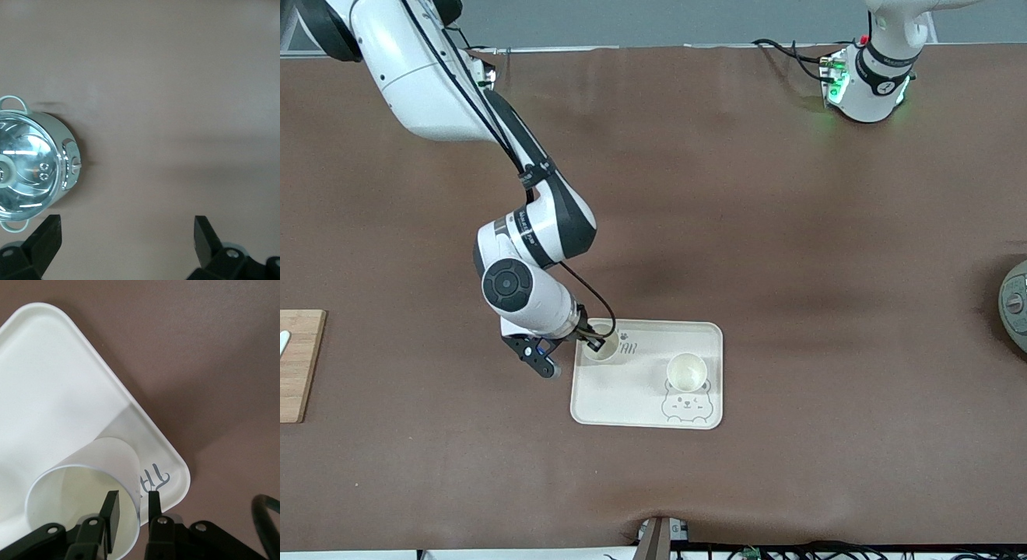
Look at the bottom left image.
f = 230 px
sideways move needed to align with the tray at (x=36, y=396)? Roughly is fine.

4 in to the left

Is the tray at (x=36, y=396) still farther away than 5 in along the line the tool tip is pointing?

no

